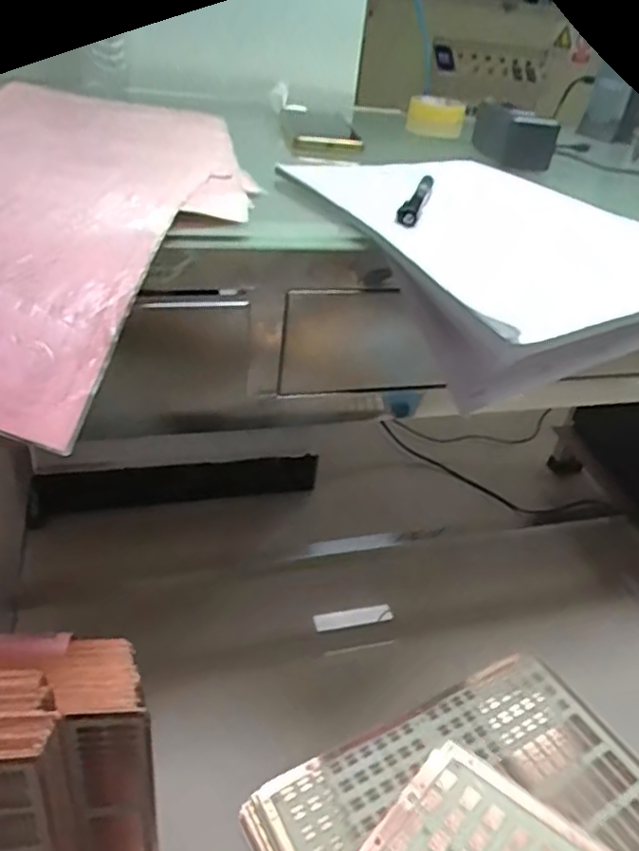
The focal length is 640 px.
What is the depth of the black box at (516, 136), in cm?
71.1
